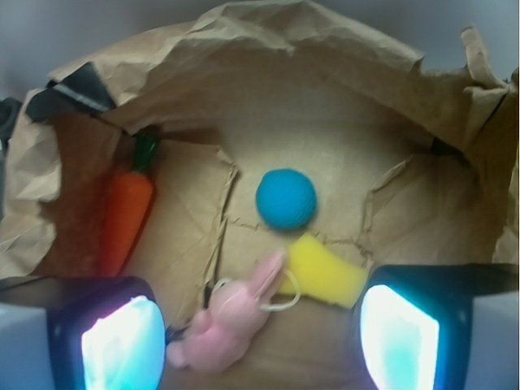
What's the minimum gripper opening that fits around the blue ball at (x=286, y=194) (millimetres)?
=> My estimate is 40 mm.
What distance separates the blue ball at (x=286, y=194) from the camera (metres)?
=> Somewhere near 0.173 m.
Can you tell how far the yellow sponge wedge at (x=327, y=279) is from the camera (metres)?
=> Roughly 0.166 m from the viewpoint.
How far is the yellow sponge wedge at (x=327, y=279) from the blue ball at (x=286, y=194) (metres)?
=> That's roughly 0.059 m.
